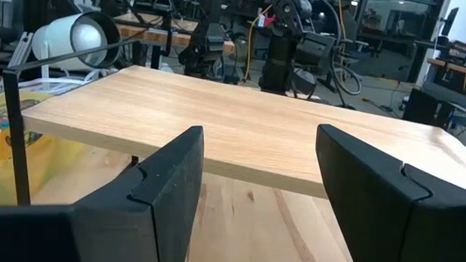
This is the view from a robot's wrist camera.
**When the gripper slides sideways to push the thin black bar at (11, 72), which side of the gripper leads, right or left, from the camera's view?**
left

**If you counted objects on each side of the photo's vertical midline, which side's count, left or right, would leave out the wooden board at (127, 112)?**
right

